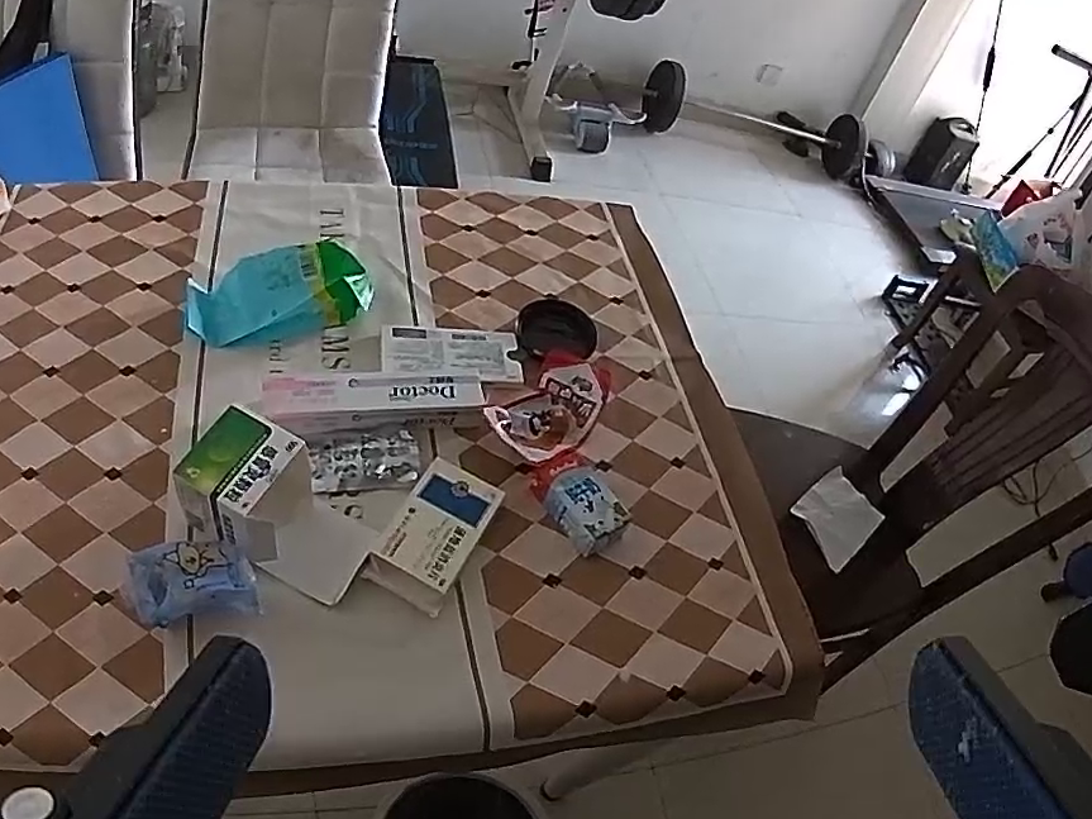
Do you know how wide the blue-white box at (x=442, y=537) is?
Approximately 6.9 centimetres.
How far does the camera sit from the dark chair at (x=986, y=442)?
Approximately 113.0 centimetres.
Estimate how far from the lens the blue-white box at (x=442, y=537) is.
Approximately 64.0 centimetres.
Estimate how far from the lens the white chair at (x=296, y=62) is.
Approximately 138.8 centimetres.
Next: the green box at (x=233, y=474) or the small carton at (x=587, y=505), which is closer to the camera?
The green box.
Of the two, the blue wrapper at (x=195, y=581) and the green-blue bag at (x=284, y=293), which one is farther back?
The green-blue bag.
